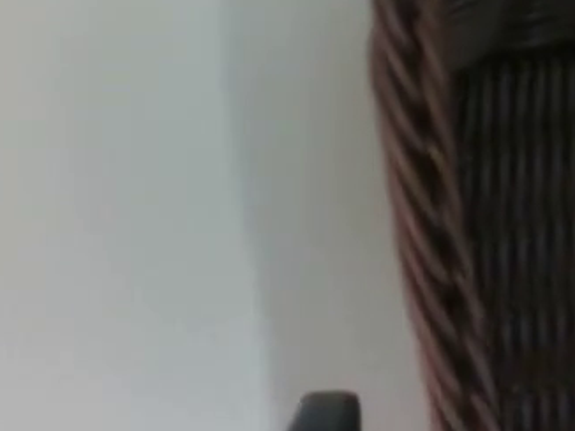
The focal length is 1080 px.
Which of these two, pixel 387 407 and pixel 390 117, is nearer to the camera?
pixel 390 117

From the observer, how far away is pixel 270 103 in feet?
0.965

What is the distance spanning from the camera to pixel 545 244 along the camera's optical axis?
301mm

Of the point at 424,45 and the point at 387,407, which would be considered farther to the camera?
the point at 387,407

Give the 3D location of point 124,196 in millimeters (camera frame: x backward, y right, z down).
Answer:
(-285, -42, -5)

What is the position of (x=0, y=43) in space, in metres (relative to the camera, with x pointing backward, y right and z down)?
(-0.281, -0.072, -0.044)

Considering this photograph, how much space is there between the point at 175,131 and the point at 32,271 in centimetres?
5.0

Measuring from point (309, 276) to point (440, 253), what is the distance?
6.8 centimetres

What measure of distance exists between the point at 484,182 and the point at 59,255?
115mm

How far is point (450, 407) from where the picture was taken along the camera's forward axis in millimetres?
233

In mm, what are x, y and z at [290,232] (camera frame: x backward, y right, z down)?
(-293, 1, 5)

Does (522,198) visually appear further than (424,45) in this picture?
Yes

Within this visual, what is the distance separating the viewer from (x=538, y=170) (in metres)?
0.302

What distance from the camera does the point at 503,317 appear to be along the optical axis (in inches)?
11.72

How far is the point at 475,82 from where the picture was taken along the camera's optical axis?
0.298 m

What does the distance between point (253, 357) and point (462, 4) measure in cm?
10.7

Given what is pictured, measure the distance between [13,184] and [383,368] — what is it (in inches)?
4.26

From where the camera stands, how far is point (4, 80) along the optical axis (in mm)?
281

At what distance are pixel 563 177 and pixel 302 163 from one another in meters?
0.075

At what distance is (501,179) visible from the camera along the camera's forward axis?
0.982 feet

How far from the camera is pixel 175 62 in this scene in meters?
0.289
